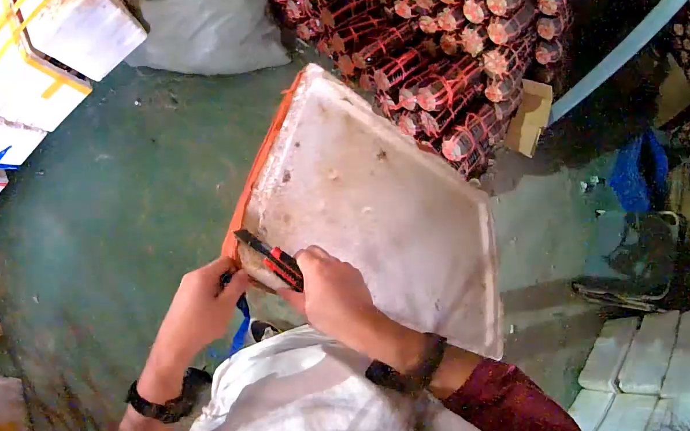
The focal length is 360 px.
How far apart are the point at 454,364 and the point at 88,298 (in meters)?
1.68

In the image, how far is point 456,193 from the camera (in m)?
0.82

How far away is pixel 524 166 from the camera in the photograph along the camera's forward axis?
1.96 metres

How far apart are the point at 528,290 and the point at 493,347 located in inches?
65.57

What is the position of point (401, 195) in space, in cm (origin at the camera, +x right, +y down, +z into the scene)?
(11.1, -3.7, 69.6)

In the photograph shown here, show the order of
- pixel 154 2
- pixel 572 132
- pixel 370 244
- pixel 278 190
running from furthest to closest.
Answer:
pixel 572 132 > pixel 154 2 > pixel 370 244 > pixel 278 190

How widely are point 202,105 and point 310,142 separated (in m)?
1.31

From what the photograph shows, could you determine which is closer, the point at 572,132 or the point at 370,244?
the point at 370,244

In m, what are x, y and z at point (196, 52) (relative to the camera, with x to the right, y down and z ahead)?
(-0.689, -0.773, 1.450)

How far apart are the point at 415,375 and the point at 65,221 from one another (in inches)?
72.64

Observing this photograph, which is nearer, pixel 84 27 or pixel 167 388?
pixel 167 388

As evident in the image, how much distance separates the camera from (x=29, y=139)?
3.502 ft

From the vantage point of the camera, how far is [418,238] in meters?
0.68

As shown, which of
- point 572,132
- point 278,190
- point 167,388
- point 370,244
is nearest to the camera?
point 167,388

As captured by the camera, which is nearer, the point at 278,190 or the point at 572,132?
the point at 278,190

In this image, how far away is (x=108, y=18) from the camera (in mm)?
920

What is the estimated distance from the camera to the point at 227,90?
171.0 centimetres

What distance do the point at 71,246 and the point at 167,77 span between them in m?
1.03

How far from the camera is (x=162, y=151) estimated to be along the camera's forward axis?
1559 millimetres

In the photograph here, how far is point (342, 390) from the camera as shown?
38.2cm

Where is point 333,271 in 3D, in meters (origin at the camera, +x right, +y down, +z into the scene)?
(-0.012, 0.064, 0.405)

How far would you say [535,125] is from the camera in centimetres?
185.7

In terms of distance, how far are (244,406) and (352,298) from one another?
19.7cm
